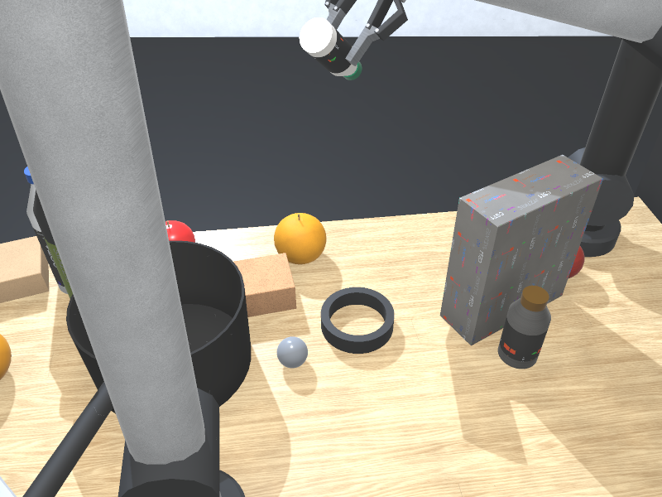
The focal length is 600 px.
What distance is the box near <515, 243> from the camera at?
[a] 688.4 centimetres [b] 68.9 centimetres [c] 148.4 centimetres [d] 319.6 centimetres
Answer: b
Distance, the bottle near <328, 48> to the box near <515, 243>?
[a] 65.5 centimetres [b] 132.2 centimetres [c] 32.5 centimetres [d] 16.1 centimetres
Answer: c
Tell me: the point at <554, 207> or the point at <98, 224>, which is nearer the camera?
[a] the point at <554, 207> [b] the point at <98, 224>
Answer: b
What's the range from the camera to the point at <264, 139>?
[a] 178.4 centimetres [b] 67.2 centimetres [c] 290.7 centimetres [d] 109.4 centimetres
Answer: c
